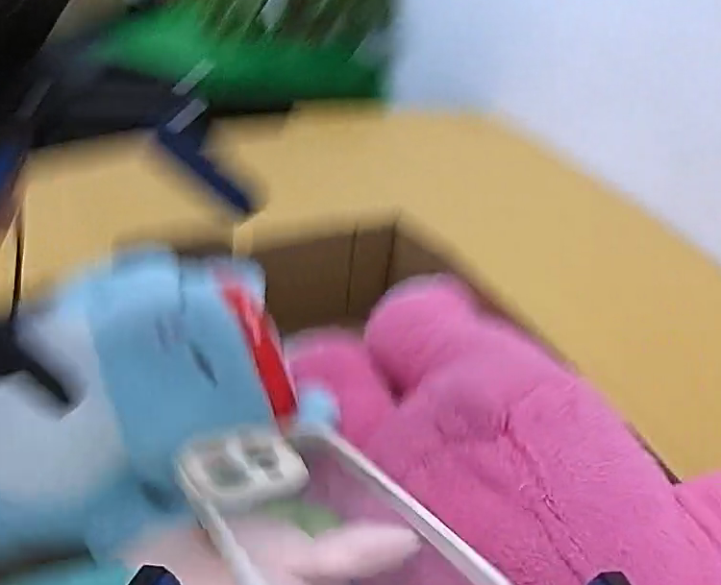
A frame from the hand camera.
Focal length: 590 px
Q: Tell me which of the spot at pixel (16, 439) and the spot at pixel (532, 263) sits nearer to the lens.
A: spot at pixel (16, 439)
Q: Under 20 centimetres from the camera, the spot at pixel (26, 291)?
A: No.
Q: Is the spot at pixel (178, 152) set back farther from the camera than the spot at pixel (319, 82)?
A: No.
